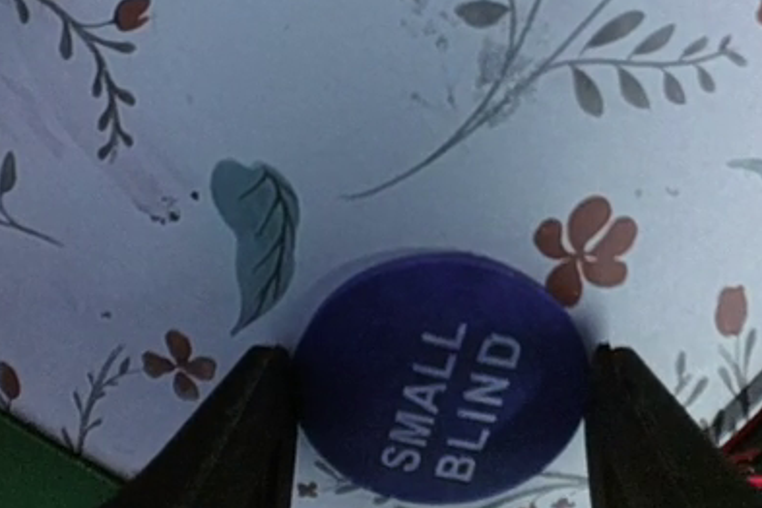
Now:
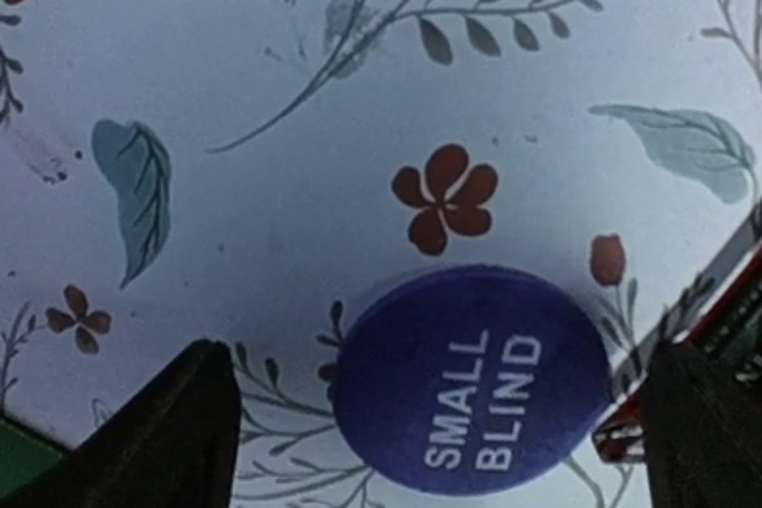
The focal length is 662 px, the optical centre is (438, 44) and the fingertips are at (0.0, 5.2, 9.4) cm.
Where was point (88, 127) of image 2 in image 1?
[207, 166]
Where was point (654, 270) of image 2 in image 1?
out of view
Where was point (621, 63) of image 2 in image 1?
[759, 117]
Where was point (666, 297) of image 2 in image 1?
out of view
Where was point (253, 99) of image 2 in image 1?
[394, 145]
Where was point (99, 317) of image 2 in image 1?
[203, 362]
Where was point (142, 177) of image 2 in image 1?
[266, 222]
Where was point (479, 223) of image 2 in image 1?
[615, 275]
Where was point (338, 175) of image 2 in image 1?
[479, 225]
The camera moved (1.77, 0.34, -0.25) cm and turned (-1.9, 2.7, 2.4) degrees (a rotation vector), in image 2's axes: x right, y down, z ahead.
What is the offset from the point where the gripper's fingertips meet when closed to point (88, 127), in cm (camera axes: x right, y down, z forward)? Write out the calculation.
Same point in image 1: (207, 166)
Lens distortion: too large to triangulate
Depth ~ 9.4 cm
Right of the camera ~ -5.6 cm
Down from the camera ~ 1.3 cm
Offset = (right, down, depth) - fingertips = (-5.6, 1.3, 9.4) - (0.0, 5.2, 9.4) = (-5.6, -3.9, 0.0) cm
Would closing now pinch that exact spot? no
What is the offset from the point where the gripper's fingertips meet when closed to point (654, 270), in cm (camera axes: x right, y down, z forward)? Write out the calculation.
Same point in image 1: out of view, so can't triangulate
Depth ~ 10.3 cm
Right of the camera ~ 3.6 cm
Down from the camera ~ 3.8 cm
Offset = (right, down, depth) - fingertips = (3.6, 3.8, 10.3) - (0.0, 5.2, 9.4) = (3.6, -1.4, 0.9) cm
Would closing now pinch that exact spot? maybe
